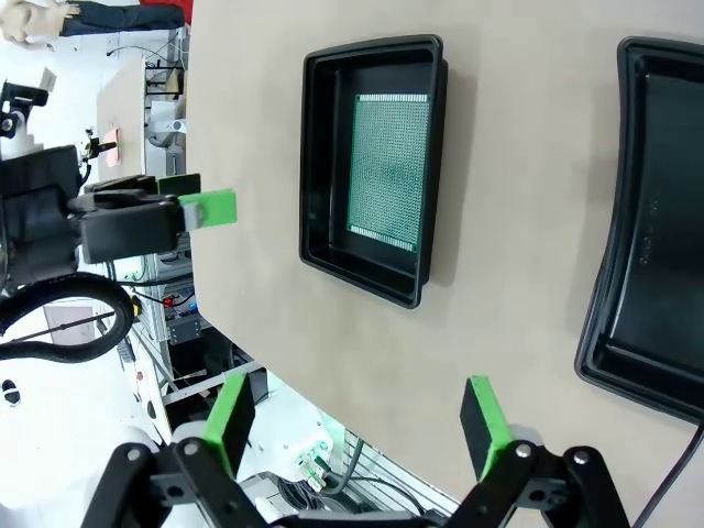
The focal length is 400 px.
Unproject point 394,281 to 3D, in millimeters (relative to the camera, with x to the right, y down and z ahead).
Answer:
(29, 6, 304)

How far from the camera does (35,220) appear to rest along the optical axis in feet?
0.60

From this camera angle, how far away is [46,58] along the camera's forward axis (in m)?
1.90

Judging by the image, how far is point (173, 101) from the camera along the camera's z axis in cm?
175.4

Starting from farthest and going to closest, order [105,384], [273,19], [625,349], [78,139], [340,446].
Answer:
[105,384] > [78,139] > [340,446] > [273,19] > [625,349]

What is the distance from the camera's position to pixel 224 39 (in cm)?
44.2

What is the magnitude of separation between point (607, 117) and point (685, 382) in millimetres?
158

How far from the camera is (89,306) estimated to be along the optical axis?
2066 mm

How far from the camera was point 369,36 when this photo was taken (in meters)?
0.28

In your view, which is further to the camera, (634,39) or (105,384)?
(105,384)

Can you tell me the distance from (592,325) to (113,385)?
3568mm

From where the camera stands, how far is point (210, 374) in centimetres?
239.0

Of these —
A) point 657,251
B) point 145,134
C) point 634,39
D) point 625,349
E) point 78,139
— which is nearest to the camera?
point 634,39

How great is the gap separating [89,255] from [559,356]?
29.6 centimetres

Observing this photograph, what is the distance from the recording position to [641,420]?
19.3 centimetres

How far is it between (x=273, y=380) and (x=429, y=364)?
54.6 centimetres

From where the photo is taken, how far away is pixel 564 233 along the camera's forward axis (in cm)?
21.6

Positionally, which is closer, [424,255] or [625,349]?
[625,349]

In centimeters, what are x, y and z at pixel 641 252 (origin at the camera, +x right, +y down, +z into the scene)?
(16.0, -1.2, 18.2)

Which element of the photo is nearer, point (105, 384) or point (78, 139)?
point (78, 139)

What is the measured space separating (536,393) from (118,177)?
1.90 meters

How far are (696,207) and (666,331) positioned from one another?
0.239 feet

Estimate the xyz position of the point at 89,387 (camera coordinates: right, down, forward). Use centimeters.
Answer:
(-220.8, 94.8, 267.2)
